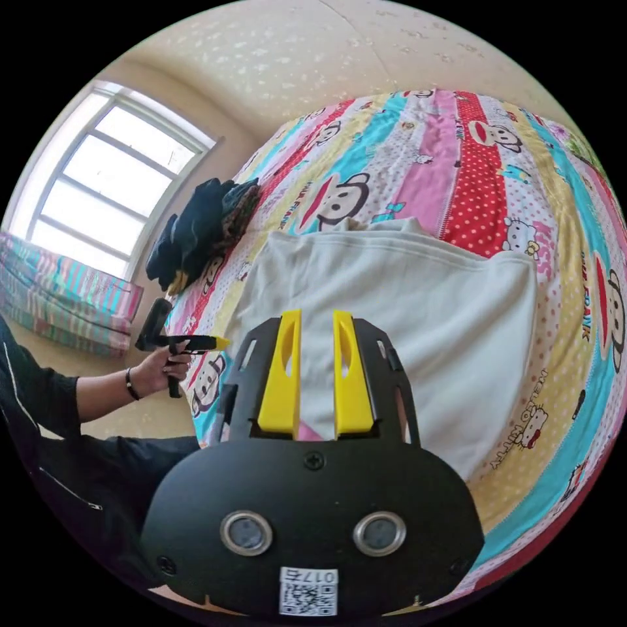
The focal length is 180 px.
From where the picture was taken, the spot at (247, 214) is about 56 centimetres away.
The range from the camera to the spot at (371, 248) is 26 centimetres.
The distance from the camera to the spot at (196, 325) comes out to 57 centimetres.
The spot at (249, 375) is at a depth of 8 centimetres.
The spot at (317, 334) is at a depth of 29 centimetres.
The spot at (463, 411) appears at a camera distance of 15 centimetres.
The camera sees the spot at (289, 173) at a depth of 54 centimetres.
